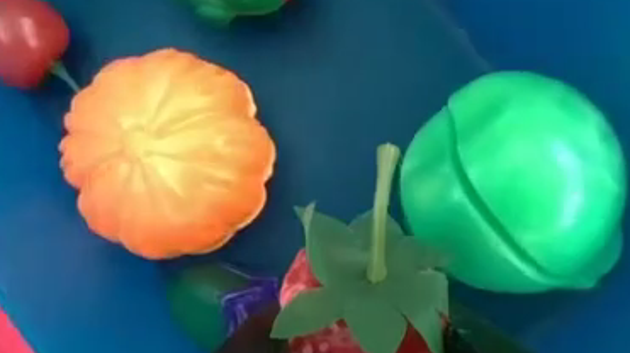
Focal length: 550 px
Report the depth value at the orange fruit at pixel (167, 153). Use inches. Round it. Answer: Roughly 5 inches.
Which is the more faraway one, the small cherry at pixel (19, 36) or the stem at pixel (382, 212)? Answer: The small cherry.
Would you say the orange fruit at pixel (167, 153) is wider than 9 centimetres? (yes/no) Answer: No.
